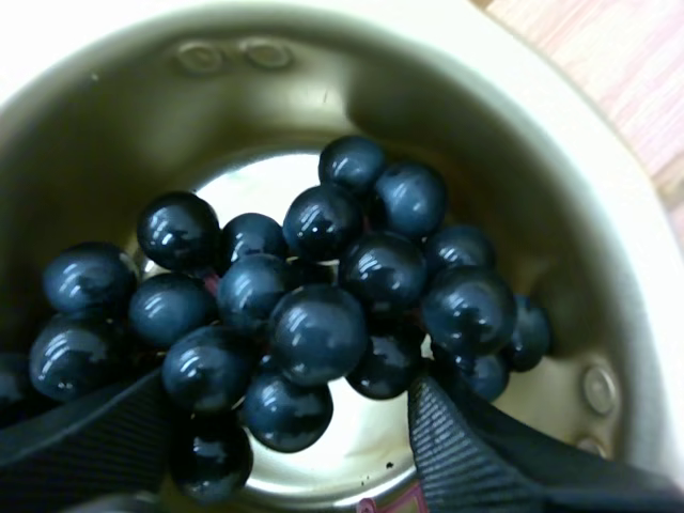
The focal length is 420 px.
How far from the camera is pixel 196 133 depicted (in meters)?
0.119

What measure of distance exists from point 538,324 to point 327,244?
60 mm

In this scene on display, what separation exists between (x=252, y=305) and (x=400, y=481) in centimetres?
9.4

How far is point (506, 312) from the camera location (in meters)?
0.089

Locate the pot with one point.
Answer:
(513, 160)

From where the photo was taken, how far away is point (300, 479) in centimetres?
14.9

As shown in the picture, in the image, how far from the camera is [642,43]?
0.136 meters

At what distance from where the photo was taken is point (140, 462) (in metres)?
0.091

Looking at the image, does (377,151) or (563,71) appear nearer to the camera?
(377,151)

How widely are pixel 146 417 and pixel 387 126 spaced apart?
0.301 ft

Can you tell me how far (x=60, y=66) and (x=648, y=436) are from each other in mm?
134

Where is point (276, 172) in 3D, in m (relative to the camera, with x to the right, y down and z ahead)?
(-0.023, -0.030, 0.143)

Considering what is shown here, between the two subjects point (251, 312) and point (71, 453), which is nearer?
point (71, 453)

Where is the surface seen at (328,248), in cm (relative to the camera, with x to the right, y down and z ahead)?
(-0.4, -0.3, 10.3)

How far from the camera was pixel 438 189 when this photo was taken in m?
0.105

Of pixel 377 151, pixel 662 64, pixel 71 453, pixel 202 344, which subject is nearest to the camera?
pixel 71 453

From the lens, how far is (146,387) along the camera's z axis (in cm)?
9.1

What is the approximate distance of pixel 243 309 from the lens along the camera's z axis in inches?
3.78
